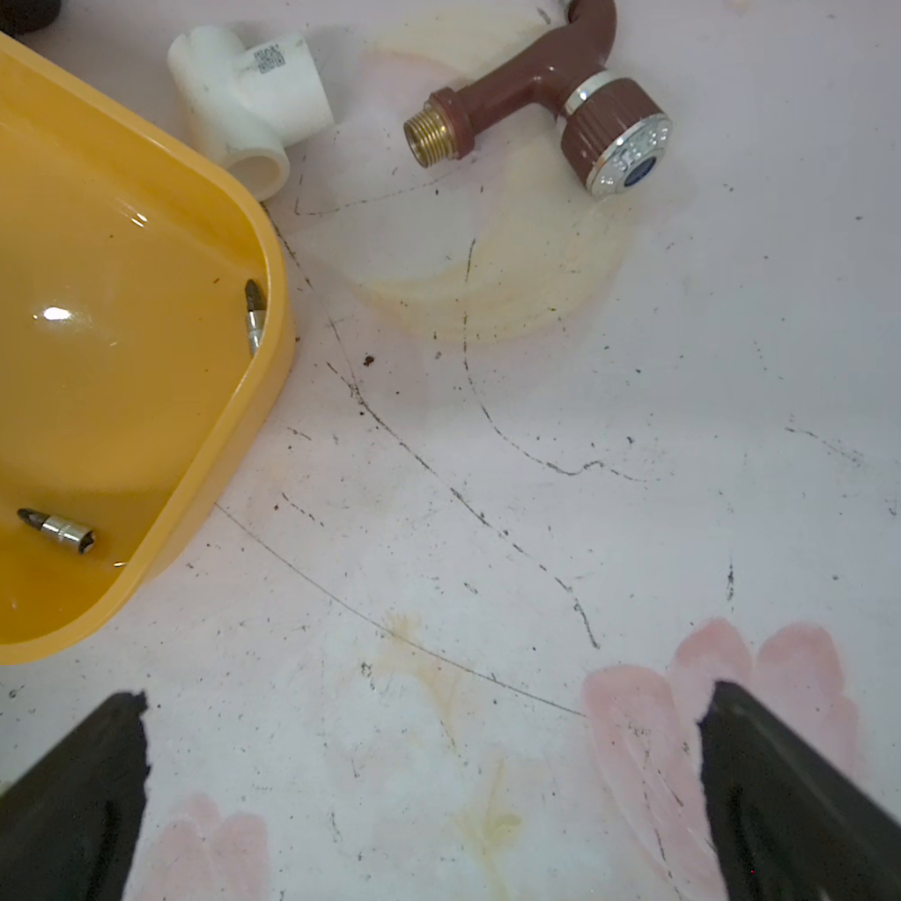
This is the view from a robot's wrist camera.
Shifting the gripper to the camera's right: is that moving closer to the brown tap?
Yes
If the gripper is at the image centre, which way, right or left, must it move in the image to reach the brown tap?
Right
